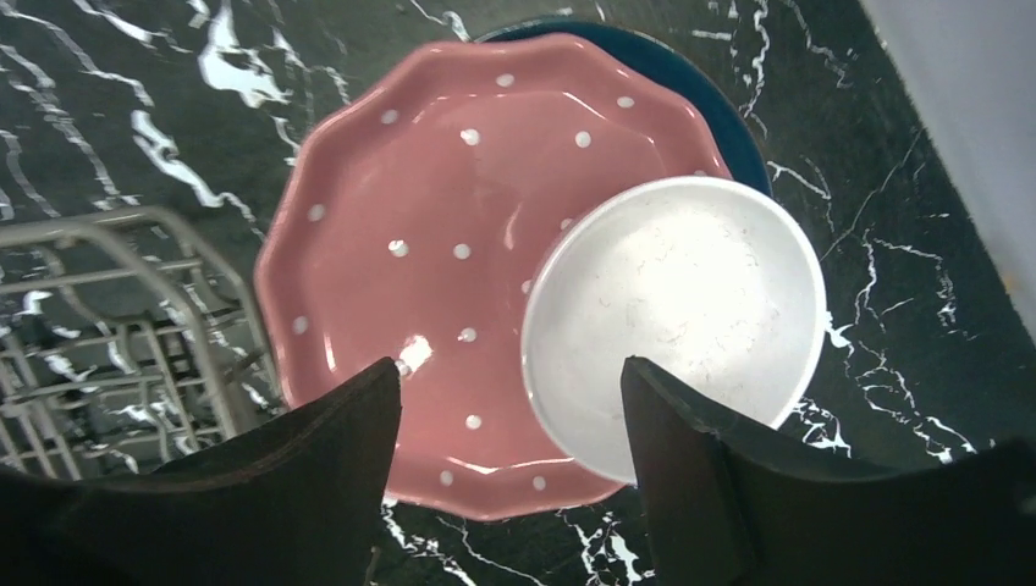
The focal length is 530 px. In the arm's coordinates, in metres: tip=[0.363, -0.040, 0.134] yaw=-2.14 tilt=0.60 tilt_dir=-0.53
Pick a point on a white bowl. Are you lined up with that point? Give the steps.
White bowl: pixel (681, 280)
Spot straight below the gripper: (502, 293)
Gap right in the image ≈ 0.073 m
Gap up in the image ≈ 0.006 m
Image right, in the arm's axes = (cos(yaw), sin(yaw)) = (cos(-2.14), sin(-2.14)) = (-0.539, -0.842)
Image up, in the arm's axes = (-sin(yaw), cos(yaw)) = (0.842, -0.539)
Move = gap right × image right + gap up × image up = 0.073 × (-0.539, -0.842) + 0.006 × (0.842, -0.539) = (-0.034, -0.065) m
New position = tip + move = (0.363, -0.040) + (-0.034, -0.065) = (0.329, -0.105) m
Distance to move = √((-0.034)² + (-0.065)²) = 0.073 m
Lined up (within 0.02 m)? 0.073 ≥ 0.02, so no
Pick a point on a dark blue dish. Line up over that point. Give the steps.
Dark blue dish: pixel (645, 55)
Spot straight below the gripper: (502, 293)
Gap right in the image ≈ 0.056 m
Gap up in the image ≈ 0.094 m
Image right, in the arm's axes = (cos(yaw), sin(yaw)) = (cos(-2.14), sin(-2.14)) = (-0.539, -0.842)
Image up, in the arm's axes = (-sin(yaw), cos(yaw)) = (0.842, -0.539)
Move = gap right × image right + gap up × image up = 0.056 × (-0.539, -0.842) + 0.094 × (0.842, -0.539) = (0.049, -0.098) m
New position = tip + move = (0.363, -0.040) + (0.049, -0.098) = (0.412, -0.138) m
Distance to move = √(0.049² + (-0.098)²) = 0.110 m
Already lined up (within 0.02 m)? 0.110 ≥ 0.02, so no
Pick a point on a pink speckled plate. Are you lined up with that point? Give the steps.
Pink speckled plate: pixel (501, 134)
Spot straight below the gripper: (502, 293)
Gap right in the image ≈ 0.000 m
Gap up in the image ≈ 0.063 m
Image right, in the arm's axes = (cos(yaw), sin(yaw)) = (cos(-2.14), sin(-2.14)) = (-0.539, -0.842)
Image up, in the arm's axes = (-sin(yaw), cos(yaw)) = (0.842, -0.539)
Move = gap right × image right + gap up × image up = 0.000 × (-0.539, -0.842) + 0.063 × (0.842, -0.539) = (0.053, -0.034) m
New position = tip + move = (0.363, -0.040) + (0.053, -0.034) = (0.416, -0.074) m
Distance to move = √(0.053² + (-0.034)²) = 0.063 m
Lined up (within 0.02 m)? 0.063 ≥ 0.02, so no
